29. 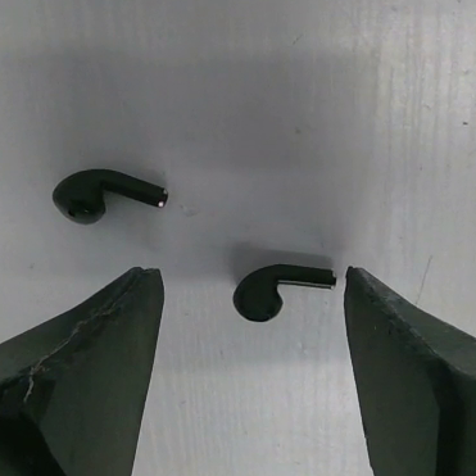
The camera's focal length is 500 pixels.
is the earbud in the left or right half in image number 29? Left.
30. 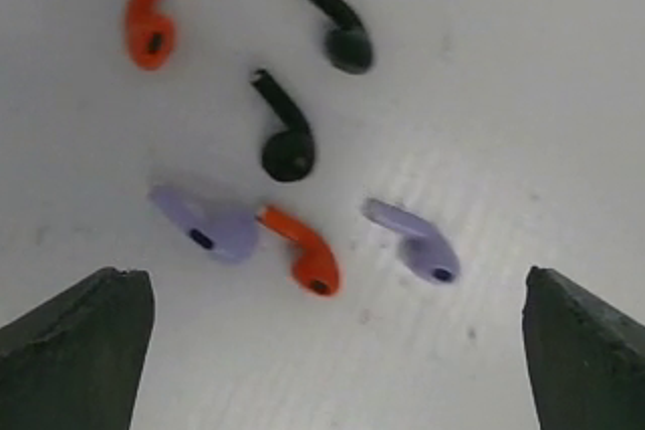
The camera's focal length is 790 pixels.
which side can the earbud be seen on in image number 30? Right.
